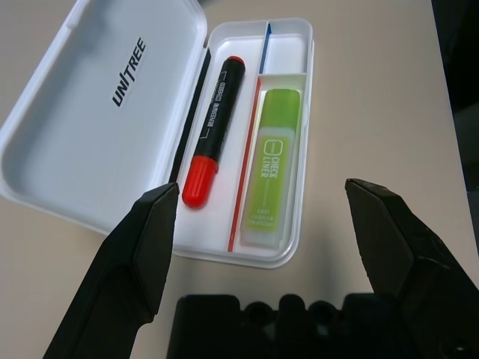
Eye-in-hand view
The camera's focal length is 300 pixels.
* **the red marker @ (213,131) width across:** 1.6 centimetres
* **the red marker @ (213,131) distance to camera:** 20.3 centimetres
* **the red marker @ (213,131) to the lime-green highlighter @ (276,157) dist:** 4.9 centimetres
